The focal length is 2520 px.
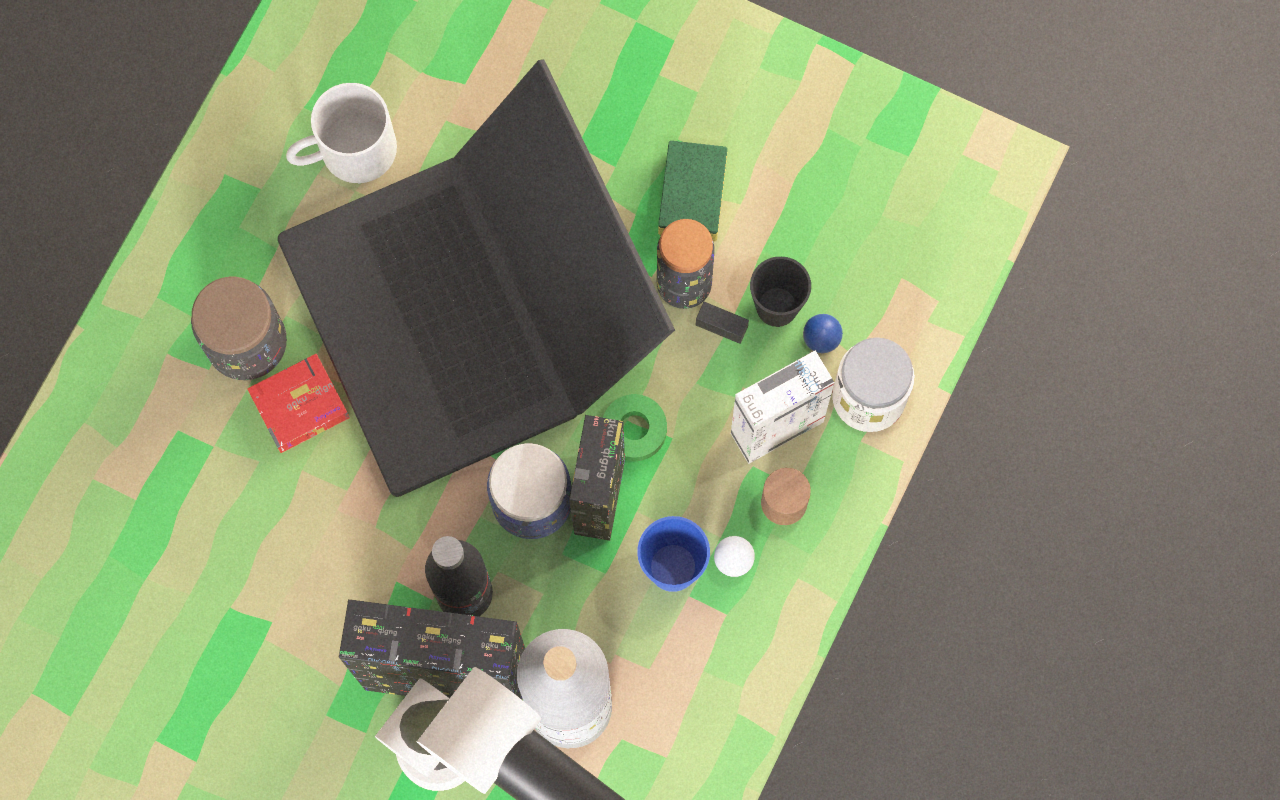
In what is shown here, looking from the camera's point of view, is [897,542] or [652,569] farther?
[897,542]

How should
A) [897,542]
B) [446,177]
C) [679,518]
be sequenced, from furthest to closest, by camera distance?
[897,542] > [446,177] > [679,518]

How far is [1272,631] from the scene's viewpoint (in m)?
3.427

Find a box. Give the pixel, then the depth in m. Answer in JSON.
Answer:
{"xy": [597, 477], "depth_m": 2.523}

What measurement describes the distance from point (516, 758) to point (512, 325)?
0.906 m

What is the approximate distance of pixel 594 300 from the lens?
2642mm

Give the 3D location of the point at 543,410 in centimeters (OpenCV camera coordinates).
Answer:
(-10.4, 1.1, 271.0)

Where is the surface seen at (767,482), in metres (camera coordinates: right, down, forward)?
(0.134, 0.086, 2.640)

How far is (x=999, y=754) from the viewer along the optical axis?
3387 mm

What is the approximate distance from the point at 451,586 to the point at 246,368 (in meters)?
0.361

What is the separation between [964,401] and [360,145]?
1.082m

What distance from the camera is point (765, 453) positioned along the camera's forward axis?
2.702 meters

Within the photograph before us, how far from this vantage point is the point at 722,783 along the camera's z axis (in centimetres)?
262.2

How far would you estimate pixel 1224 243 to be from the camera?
356.5 centimetres

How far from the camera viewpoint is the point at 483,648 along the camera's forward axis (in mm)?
2422

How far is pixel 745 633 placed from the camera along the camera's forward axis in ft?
8.729

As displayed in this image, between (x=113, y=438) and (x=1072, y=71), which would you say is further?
(x=1072, y=71)

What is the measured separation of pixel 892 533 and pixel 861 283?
2.556 feet
